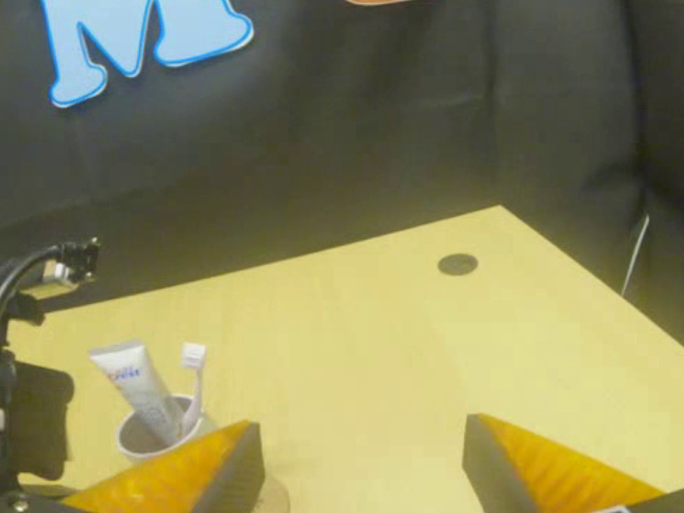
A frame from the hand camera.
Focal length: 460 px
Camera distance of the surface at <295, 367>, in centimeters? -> 47.7 centimeters.
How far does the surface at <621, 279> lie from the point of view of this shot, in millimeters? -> 799 millimeters.
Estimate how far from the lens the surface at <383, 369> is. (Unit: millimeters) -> 450 millimeters.
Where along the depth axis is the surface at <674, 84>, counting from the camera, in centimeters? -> 48.4 centimeters.
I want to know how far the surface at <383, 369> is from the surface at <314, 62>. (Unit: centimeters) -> 47.1 centimeters.
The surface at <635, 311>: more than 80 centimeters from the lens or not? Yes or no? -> No.
